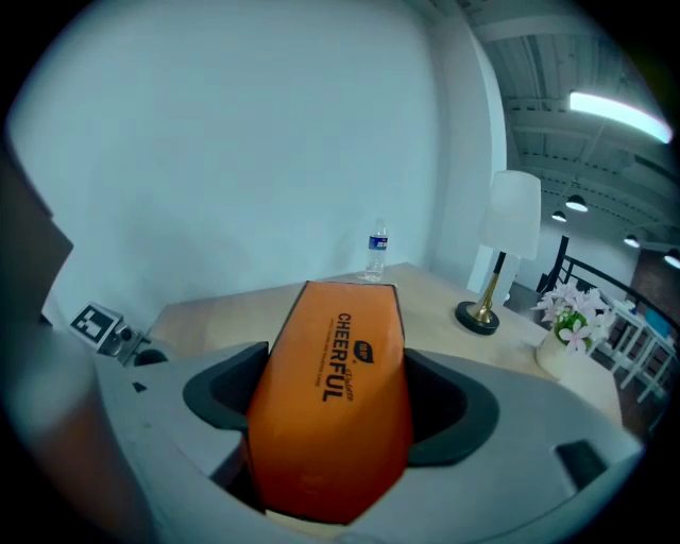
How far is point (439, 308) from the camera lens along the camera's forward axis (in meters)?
0.419

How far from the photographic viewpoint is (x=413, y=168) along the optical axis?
595 mm

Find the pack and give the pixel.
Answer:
(332, 393)

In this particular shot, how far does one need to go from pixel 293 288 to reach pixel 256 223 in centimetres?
22.6

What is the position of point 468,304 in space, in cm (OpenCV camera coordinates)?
(37.5, 10.0, 38.7)

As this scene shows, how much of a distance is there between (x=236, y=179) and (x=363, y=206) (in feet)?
1.350

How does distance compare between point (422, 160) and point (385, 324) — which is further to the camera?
point (422, 160)

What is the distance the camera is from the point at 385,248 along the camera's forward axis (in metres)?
0.515

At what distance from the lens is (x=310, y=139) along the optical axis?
0.383 metres

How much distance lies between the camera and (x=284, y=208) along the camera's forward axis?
16.89 inches

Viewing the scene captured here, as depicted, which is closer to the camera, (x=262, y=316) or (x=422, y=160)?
(x=262, y=316)

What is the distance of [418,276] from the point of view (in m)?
0.628

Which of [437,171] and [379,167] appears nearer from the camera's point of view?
[379,167]

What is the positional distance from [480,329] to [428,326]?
0.140 meters

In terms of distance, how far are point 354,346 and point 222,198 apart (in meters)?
0.463

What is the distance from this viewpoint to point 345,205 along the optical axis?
1.692 ft

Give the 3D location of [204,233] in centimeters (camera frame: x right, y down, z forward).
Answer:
(-35.8, -9.8, 34.8)

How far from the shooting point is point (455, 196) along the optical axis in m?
0.711
